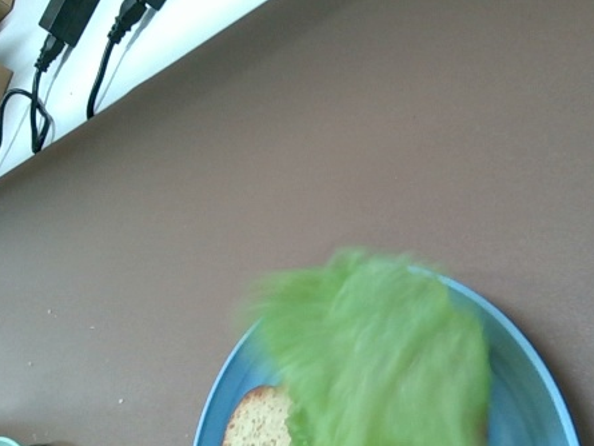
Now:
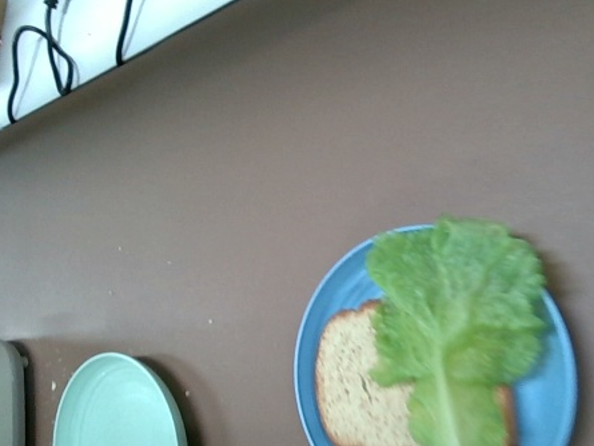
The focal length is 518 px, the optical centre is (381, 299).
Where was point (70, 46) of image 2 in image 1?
[53, 106]
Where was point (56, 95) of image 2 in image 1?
[30, 154]
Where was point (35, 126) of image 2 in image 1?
[4, 186]
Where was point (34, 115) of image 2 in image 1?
[7, 175]
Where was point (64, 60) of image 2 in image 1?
[44, 120]
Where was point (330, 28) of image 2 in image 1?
[292, 56]
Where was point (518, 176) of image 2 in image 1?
[505, 204]
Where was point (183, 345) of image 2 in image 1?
[89, 431]
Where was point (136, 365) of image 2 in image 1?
out of view
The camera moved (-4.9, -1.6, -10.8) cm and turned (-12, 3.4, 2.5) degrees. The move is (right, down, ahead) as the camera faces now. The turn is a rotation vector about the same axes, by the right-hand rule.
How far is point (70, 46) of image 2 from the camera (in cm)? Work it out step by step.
Same point in image 1: (53, 106)
Lens distortion: small
Without the rotation = (53, 106) rotated by (12, -3.4, -2.5) degrees = (-44, -24)
Disparity in x = -44 - 70 = -114 px
Pixels from centre = -44 - 381 = -425 px
Depth = (focal length · move right - pixels from centre · move ahead) / disparity = (518 · (-4.9) - (-425) · (-10.8)) / (-114) = (-2538.2 - 4590) / (-114) = -7128.2 / (-114) = 62.5 cm
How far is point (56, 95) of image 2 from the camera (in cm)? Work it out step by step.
Same point in image 1: (30, 154)
Lens distortion: small
Without the rotation = (30, 154) rotated by (12, -3.4, -2.5) degrees = (-60, 37)
Disparity in x = -60 - 56 = -116 px
Pixels from centre = -60 - 381 = -441 px
Depth = (focal length · move right - pixels from centre · move ahead) / disparity = (518 · (-4.9) - (-441) · (-10.8)) / (-116) = (-2538.2 - 4762.8) / (-116) = -7301 / (-116) = 62.9 cm
